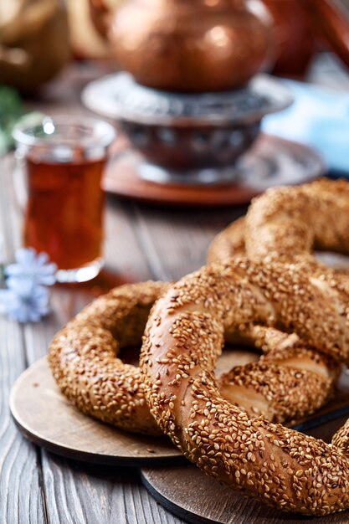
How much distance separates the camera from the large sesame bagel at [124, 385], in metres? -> 0.688 metres
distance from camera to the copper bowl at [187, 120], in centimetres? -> 91.7 centimetres
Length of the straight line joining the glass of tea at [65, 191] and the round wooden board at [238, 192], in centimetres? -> 15.4 centimetres
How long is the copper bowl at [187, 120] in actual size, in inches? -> 5.5 inches
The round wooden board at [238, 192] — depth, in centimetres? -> 94.6 centimetres
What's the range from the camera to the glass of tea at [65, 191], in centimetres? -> 84.2 centimetres
